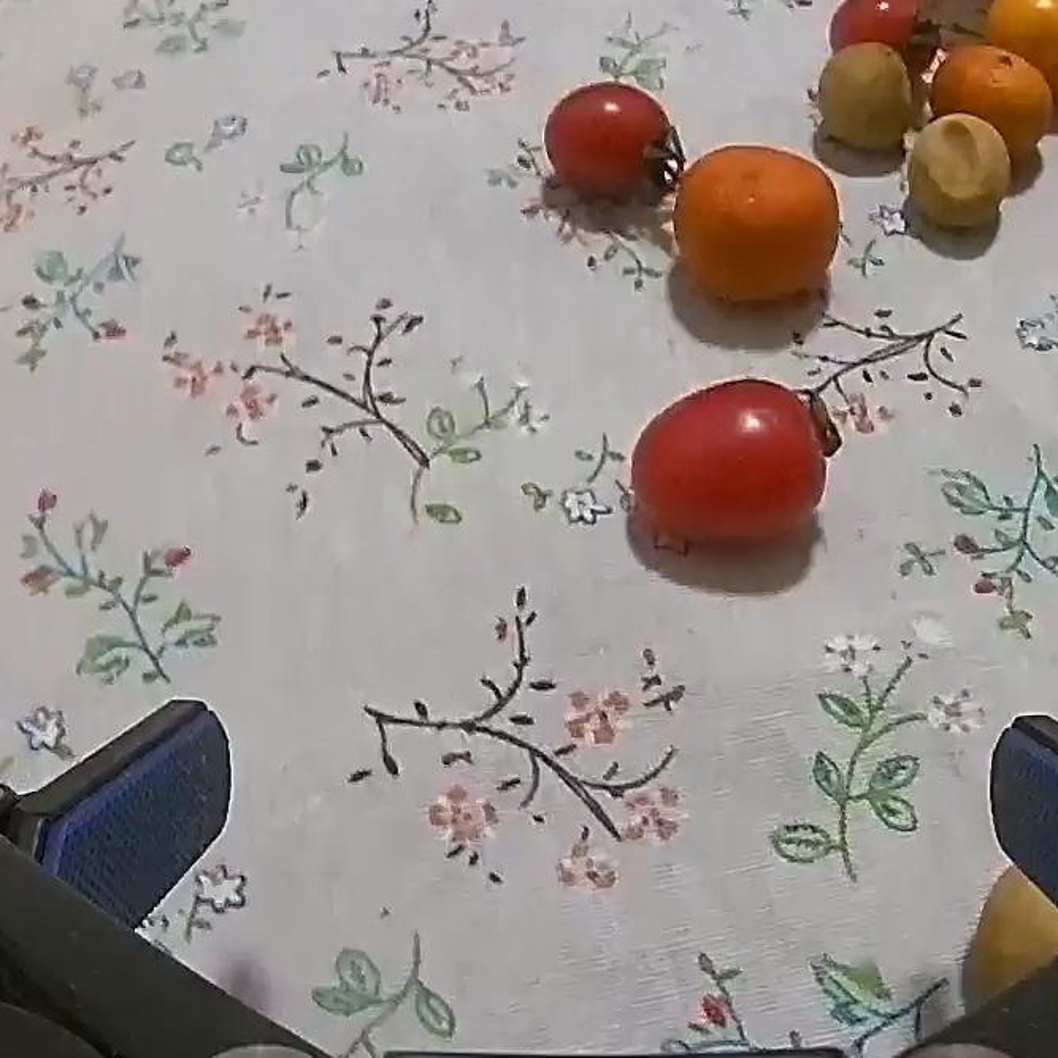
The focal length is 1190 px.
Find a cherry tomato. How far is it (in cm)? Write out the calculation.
Location: (608, 140)
Edge pixels: (544, 150), (672, 130)
Span in the image = sqrt((672 - 544)^2 + (150 - 130)^2) = 130 px
True span: about 3.0 cm
Distance from the camera = focal length * true span / span in the image = 1190 * 3.0 / 130 = 27.5 cm
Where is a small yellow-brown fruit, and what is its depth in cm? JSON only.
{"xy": [960, 162], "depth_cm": 26.2}
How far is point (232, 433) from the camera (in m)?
0.239
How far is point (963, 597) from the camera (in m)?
0.214
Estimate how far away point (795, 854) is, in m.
0.187
